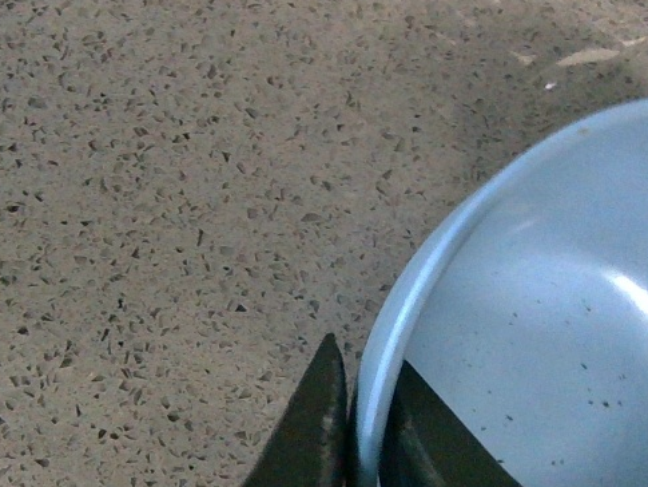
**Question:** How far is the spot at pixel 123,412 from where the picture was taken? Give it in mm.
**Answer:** 124 millimetres

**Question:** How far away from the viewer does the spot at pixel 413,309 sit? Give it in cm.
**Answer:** 7.8 centimetres

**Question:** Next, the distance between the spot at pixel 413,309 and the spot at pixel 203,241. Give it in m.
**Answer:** 0.069 metres

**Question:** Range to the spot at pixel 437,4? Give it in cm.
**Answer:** 15.3 centimetres

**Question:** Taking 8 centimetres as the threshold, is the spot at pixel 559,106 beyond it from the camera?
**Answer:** yes

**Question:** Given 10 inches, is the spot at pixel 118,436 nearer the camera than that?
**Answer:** yes

